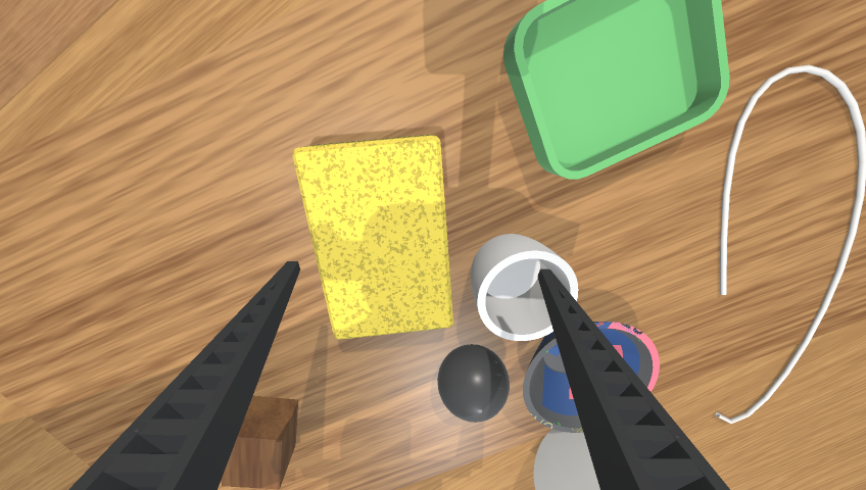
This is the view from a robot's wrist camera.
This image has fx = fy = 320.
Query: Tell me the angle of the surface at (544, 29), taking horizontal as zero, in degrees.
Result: 0°.
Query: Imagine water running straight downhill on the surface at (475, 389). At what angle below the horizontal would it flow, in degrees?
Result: 34°.
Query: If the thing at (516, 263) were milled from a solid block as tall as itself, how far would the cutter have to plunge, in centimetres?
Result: 3.3 cm.
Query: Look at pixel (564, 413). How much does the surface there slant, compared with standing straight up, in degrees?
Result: 34°.
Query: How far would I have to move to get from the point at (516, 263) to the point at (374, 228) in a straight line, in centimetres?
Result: 8.6 cm.
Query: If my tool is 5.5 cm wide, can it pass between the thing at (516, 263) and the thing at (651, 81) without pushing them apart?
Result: Nope.
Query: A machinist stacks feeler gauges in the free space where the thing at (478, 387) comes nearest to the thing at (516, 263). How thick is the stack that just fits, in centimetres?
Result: 2.1 cm.
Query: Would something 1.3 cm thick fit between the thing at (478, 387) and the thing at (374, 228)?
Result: Yep.
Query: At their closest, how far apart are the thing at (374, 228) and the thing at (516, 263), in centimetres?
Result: 1.2 cm.
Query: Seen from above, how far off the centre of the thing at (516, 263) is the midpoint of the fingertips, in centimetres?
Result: 6.0 cm.
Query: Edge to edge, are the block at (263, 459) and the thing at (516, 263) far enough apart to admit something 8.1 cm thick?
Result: Yep.
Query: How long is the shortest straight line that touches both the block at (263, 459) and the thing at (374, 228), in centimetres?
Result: 7.3 cm.
